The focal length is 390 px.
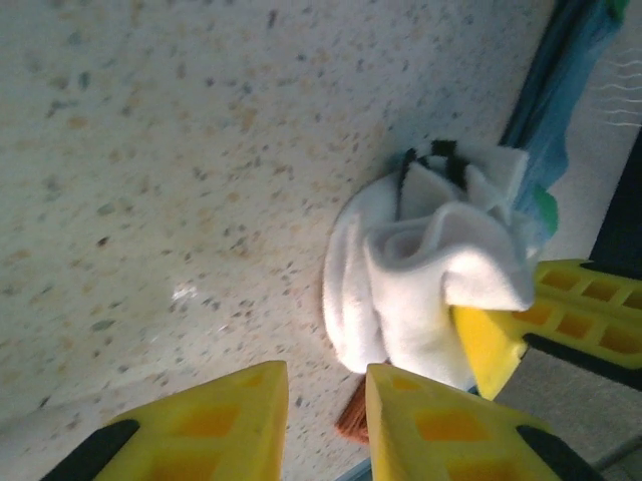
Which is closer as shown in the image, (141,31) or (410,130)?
(141,31)

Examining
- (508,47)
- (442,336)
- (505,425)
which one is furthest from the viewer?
(508,47)

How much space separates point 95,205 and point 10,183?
0.014 metres

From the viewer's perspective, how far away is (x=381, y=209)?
140mm

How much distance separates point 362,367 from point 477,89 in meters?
0.134

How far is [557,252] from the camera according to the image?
1.364 ft

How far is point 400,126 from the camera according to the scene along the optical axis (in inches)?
5.73

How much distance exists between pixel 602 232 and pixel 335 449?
0.644m

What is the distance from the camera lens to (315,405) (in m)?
0.164

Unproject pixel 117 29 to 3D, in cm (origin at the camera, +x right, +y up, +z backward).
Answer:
(-3.8, 4.0, -7.2)

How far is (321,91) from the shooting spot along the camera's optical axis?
113 mm

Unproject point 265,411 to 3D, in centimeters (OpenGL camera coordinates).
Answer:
(-1.0, -2.9, -6.7)

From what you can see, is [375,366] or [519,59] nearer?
[375,366]

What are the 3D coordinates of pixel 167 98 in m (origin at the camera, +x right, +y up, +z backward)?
(-0.033, 0.030, -0.083)

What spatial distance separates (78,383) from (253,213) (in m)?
0.058

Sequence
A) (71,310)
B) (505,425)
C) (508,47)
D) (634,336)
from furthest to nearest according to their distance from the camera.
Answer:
(508,47)
(634,336)
(71,310)
(505,425)

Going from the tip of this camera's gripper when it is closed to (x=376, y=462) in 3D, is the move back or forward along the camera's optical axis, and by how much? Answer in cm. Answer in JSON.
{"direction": "back", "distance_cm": 2.0}

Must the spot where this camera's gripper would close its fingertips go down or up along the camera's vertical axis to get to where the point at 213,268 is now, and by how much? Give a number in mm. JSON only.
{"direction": "up", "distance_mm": 27}

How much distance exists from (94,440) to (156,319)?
0.041 m

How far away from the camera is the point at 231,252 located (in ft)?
0.353

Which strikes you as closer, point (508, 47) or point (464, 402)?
point (464, 402)

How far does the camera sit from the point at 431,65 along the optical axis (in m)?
0.147

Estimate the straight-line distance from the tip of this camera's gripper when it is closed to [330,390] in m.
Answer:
0.082

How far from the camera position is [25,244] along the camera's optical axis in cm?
7.3

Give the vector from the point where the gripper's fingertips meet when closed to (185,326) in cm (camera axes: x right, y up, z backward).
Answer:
(-3.8, 1.1, -1.1)

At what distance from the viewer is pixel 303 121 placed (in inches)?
4.38
